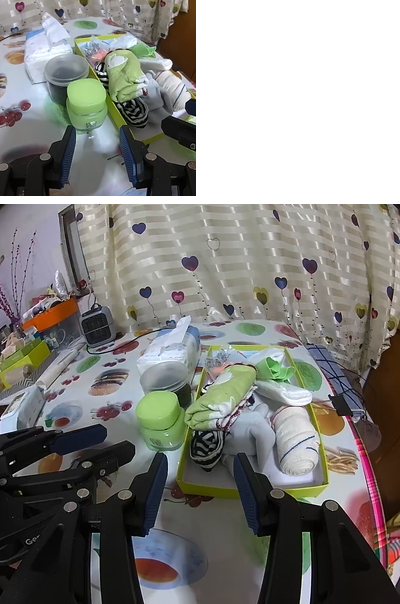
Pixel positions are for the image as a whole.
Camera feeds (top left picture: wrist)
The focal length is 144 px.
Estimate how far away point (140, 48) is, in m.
0.24
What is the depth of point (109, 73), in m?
0.23
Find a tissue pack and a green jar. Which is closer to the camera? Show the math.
Tissue pack: at (45, 50), depth ≈ 23.2 cm
Green jar: at (86, 103), depth ≈ 16.6 cm
Compare the depths: 16.6 < 23.2
Closer to the camera: green jar
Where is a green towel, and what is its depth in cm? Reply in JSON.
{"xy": [124, 76], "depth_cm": 19.2}
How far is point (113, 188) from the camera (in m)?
0.15
